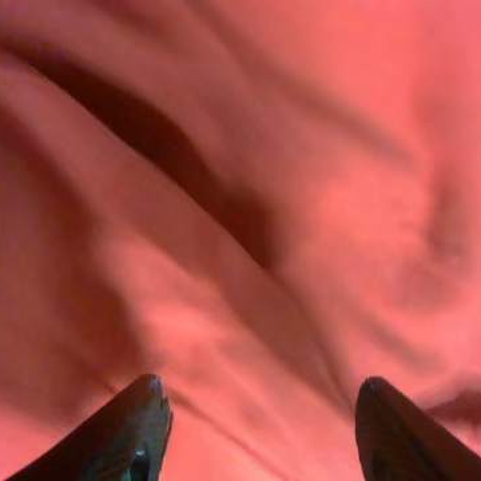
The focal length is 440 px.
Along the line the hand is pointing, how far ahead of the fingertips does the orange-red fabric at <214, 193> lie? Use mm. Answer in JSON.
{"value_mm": 40}

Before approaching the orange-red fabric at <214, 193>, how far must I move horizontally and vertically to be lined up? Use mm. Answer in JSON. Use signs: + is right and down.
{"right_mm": -12, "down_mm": -34}

